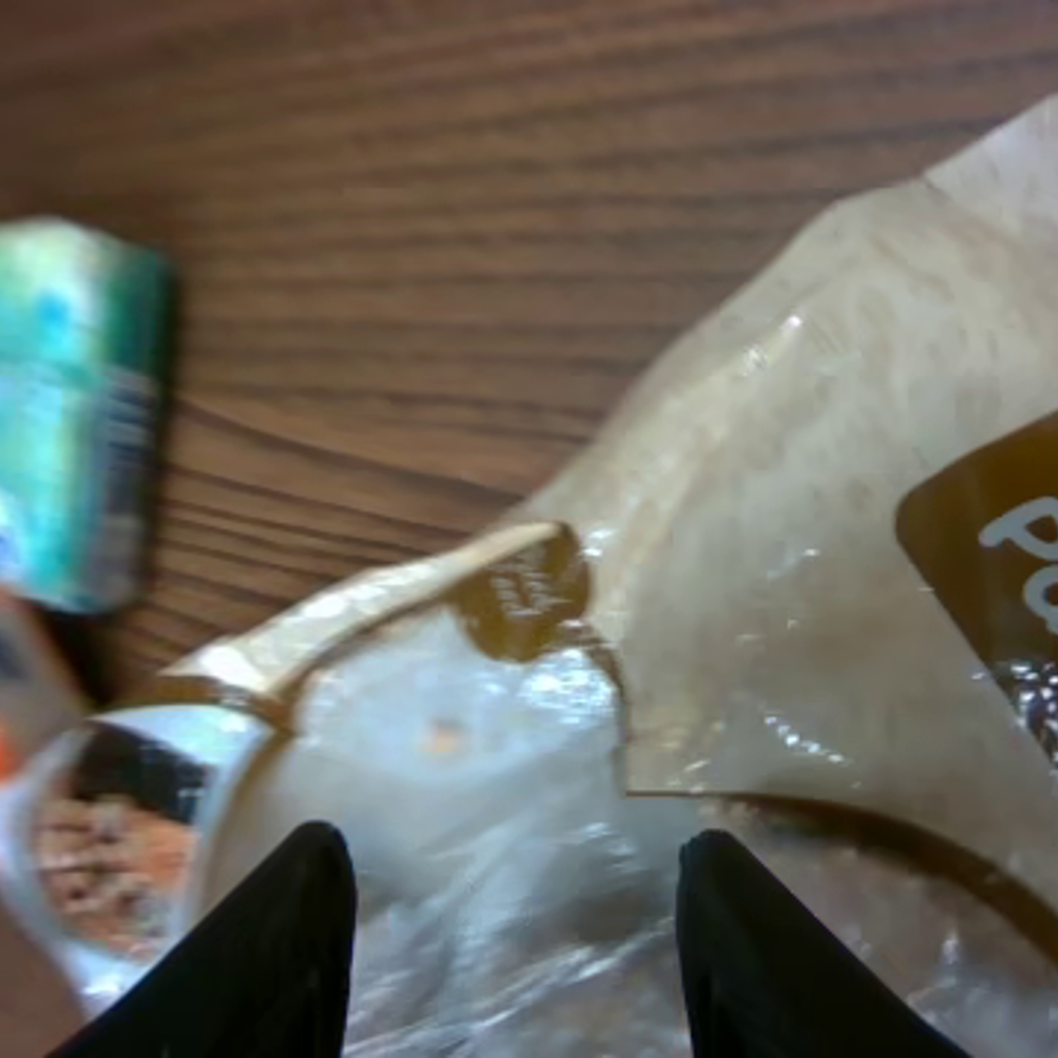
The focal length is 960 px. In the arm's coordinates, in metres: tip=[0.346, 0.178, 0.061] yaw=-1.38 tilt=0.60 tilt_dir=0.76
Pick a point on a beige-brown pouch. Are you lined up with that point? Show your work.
Beige-brown pouch: at (974, 498)
Where the gripper would land if it went straight down: (625, 794)
Offset right in the image ≈ 0.046 m
Offset up in the image ≈ 0.041 m
Image right, in the arm's axes = (cos(yaw), sin(yaw)) = (cos(-1.38), sin(-1.38)) = (0.190, -0.982)
Image up, in the arm's axes = (-sin(yaw), cos(yaw)) = (0.982, 0.190)
Move = offset right · image right + offset up · image up = 0.046 · (0.190, -0.982) + 0.041 · (0.982, 0.190) = (0.049, -0.037) m
Target = tip + move = (0.346, 0.178) + (0.049, -0.037) = (0.395, 0.141) m
Distance to move = √(0.049² + (-0.037)²) = 0.061 m
Lined up (within 0.02 m)? 0.061 ≥ 0.02, so no
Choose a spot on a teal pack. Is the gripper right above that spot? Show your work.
Teal pack: at (24, 304)
Where the gripper would land if it went straight down: (625, 794)
Offset right in the image ≈ -0.122 m
Offset up in the image ≈ 0.083 m
Image right, in the arm's axes = (cos(yaw), sin(yaw)) = (cos(-1.38), sin(-1.38)) = (0.190, -0.982)
Image up, in the arm's axes = (-sin(yaw), cos(yaw)) = (0.982, 0.190)
Move = offset right · image right + offset up · image up = -0.122 · (0.190, -0.982) + 0.083 · (0.982, 0.190) = (0.058, 0.136) m
Target = tip + move = (0.346, 0.178) + (0.058, 0.136) = (0.404, 0.314) m
Distance to move = √(0.058² + 0.136²) = 0.148 m
Lined up (within 0.02 m)? 0.148 ≥ 0.02, so no
